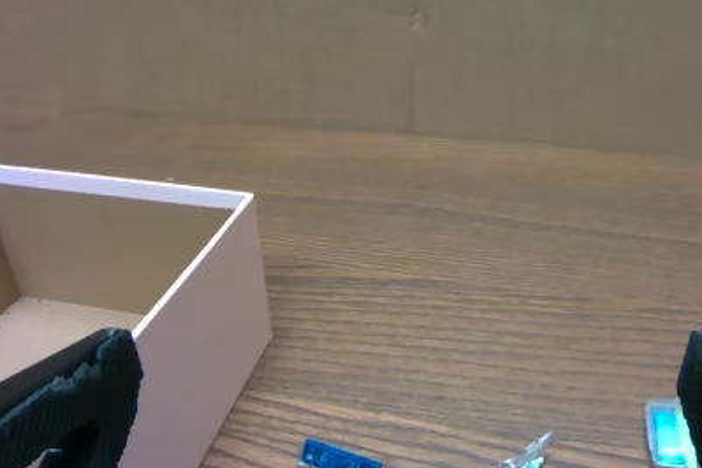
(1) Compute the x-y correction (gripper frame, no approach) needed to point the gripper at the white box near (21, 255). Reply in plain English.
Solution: Shift 0.253 metres left and 0.146 metres down.
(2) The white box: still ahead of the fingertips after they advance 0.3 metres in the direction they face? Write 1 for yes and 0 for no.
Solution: 0
